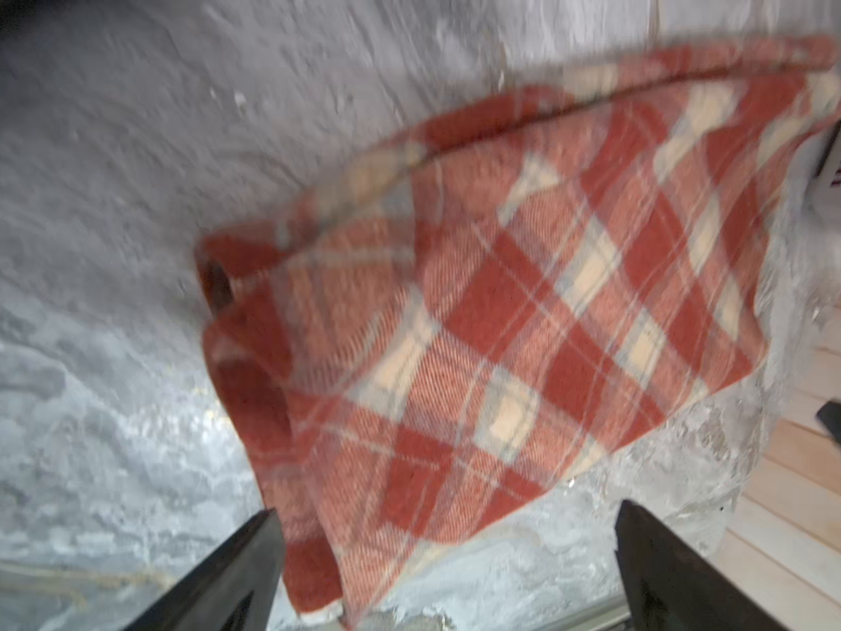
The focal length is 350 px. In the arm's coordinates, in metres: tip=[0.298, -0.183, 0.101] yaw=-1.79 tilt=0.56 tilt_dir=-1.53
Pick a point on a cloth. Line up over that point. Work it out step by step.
Cloth: at (493, 298)
Going straight down, the gripper lands at: (377, 420)
Error right in the image ≈ 0.066 m
Error up in the image ≈ 0.034 m
Image right, in the arm's axes = (cos(yaw), sin(yaw)) = (cos(-1.79), sin(-1.79)) = (-0.217, -0.976)
Image up, in the arm's axes = (-sin(yaw), cos(yaw)) = (0.976, -0.217)
Move = error right × image right + error up × image up = 0.066 × (-0.217, -0.976) + 0.034 × (0.976, -0.217) = (0.019, -0.072) m
Goal = tip + move = (0.298, -0.183) + (0.019, -0.072) = (0.317, -0.255) m
Distance to move = √(0.019² + (-0.072)²) = 0.074 m
Lined up already (within 0.02 m)? 0.074 ≥ 0.02, so no
